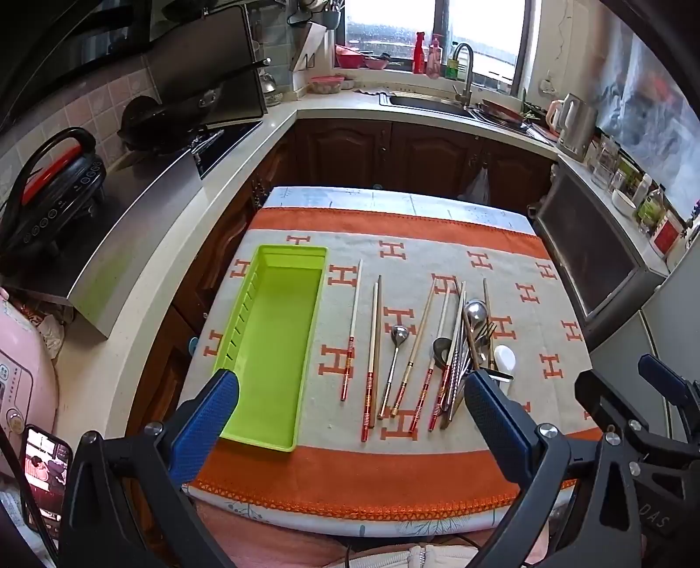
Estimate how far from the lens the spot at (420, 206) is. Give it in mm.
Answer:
570 mm, roughly.
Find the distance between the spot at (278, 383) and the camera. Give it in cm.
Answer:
33 cm, roughly.
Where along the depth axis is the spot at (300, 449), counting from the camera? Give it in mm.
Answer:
Maybe 277 mm.
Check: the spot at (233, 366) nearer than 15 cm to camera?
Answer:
No
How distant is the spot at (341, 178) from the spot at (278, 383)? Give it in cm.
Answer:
About 91 cm, straight-line.
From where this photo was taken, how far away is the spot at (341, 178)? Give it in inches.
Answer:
Around 40 in.
